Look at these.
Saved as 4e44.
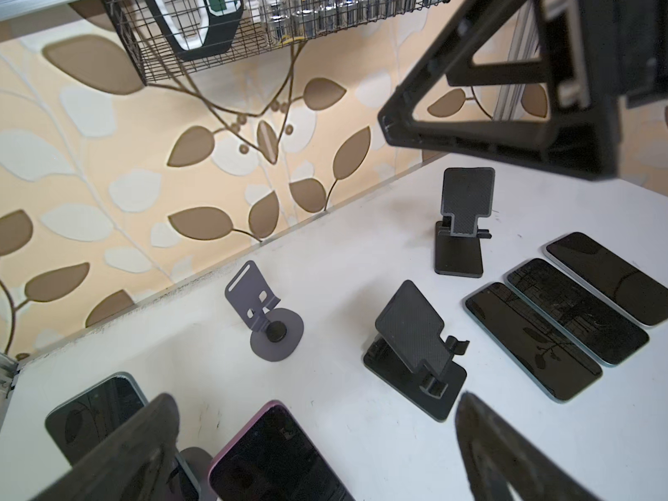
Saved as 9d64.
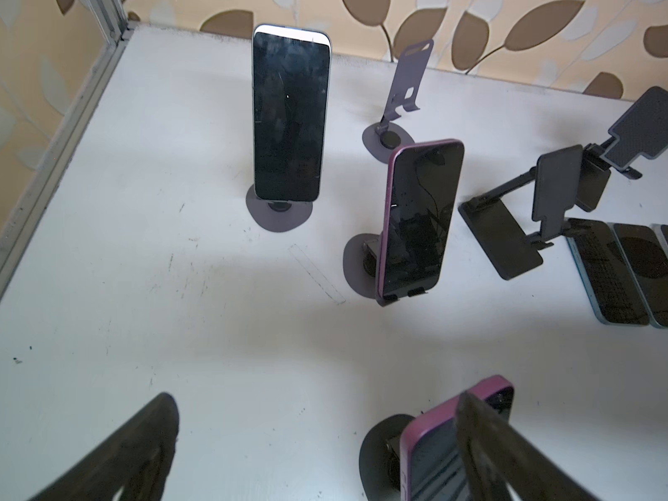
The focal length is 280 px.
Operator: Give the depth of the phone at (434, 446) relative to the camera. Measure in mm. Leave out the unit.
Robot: 146
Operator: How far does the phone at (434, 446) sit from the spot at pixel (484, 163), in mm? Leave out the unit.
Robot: 439
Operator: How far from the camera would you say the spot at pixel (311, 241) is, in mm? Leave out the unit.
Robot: 350
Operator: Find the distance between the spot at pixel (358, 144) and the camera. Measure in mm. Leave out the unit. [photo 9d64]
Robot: 436
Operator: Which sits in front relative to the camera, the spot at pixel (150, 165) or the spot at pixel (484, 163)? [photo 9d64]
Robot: spot at pixel (150, 165)
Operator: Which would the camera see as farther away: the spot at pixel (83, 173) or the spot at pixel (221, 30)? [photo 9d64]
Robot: spot at pixel (221, 30)
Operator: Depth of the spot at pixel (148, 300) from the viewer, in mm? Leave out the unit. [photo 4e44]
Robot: 544
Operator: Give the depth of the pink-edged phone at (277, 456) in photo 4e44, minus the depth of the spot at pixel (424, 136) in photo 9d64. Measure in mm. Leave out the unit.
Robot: -249
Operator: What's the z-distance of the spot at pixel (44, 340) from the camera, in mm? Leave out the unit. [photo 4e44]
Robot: 499
